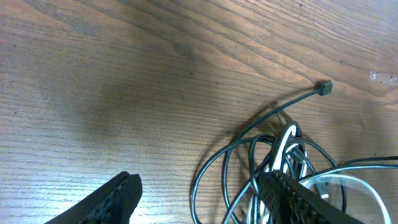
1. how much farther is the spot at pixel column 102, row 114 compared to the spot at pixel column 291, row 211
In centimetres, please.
by 9.0 cm
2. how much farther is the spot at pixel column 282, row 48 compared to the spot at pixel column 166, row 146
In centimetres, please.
by 6.0 cm
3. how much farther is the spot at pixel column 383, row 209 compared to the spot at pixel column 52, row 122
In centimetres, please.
by 15.6 cm
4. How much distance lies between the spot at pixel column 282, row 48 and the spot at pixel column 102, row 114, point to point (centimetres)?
I get 20.7 cm.
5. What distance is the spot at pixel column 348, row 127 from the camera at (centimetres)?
28.0 cm or so.
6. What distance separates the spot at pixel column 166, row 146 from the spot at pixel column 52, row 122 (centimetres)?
Approximately 8.8 cm.
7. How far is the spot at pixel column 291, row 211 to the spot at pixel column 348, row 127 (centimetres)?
27.5 cm or so.
